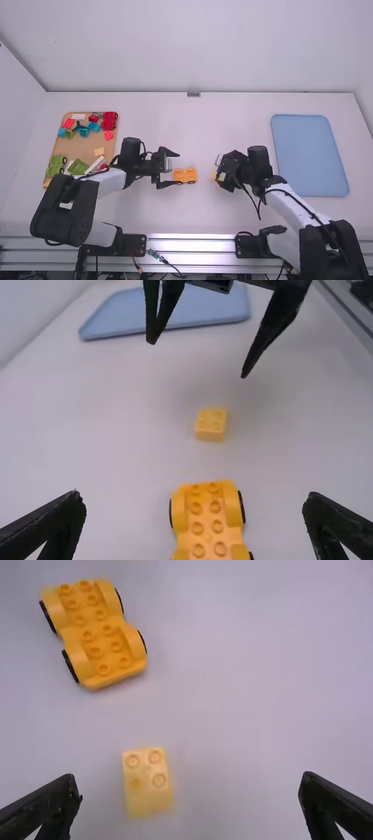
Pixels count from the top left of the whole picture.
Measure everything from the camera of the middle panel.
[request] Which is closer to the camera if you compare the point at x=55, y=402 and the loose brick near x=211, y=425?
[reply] loose brick near x=211, y=425
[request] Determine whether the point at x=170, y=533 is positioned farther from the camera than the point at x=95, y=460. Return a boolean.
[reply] false
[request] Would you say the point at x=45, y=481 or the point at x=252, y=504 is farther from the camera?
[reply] point at x=45, y=481
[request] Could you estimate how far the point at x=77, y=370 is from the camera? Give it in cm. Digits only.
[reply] 41.4
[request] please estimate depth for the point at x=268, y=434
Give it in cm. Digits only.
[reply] 25.3
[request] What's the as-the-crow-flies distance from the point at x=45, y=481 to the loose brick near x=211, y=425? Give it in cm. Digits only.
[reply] 19.9
